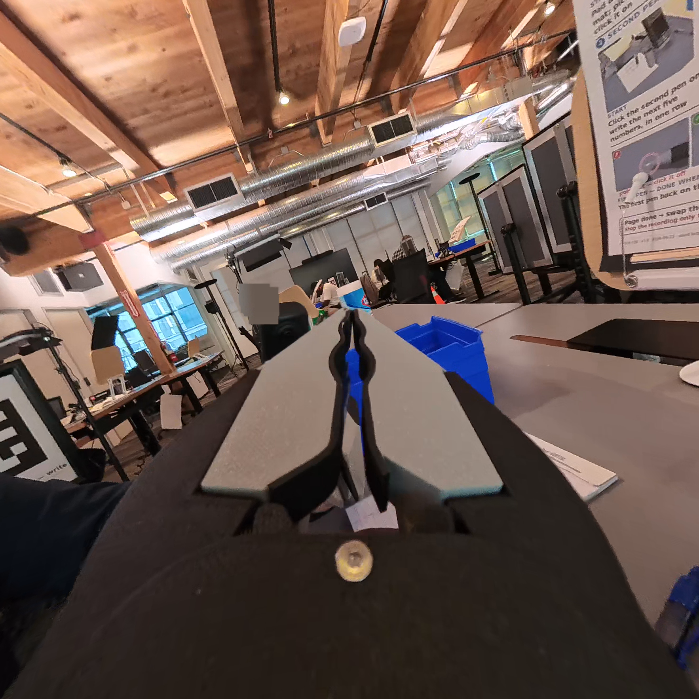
- the sheet at <651, 105> to the spot at <128, 473> dist: 4.4 meters.
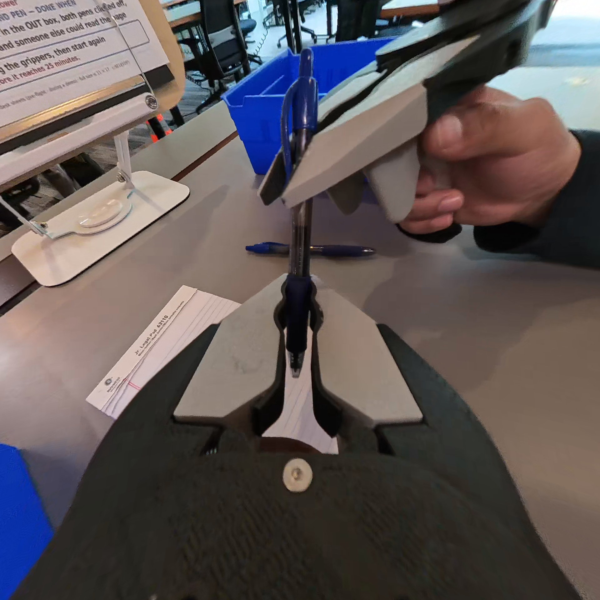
- the notepad at <156, 350> to the spot at <277, 234> dist: 0.2 meters.
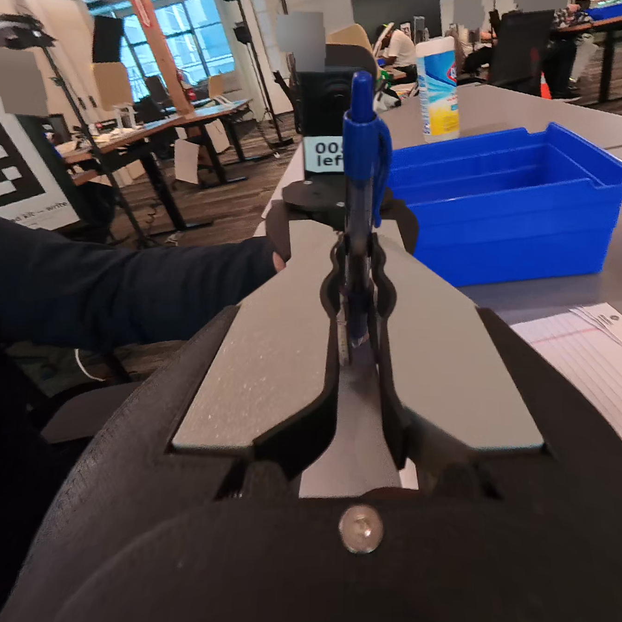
- the wipes canister at <437, 88> to the pen at <360, 154> dist: 0.8 meters.
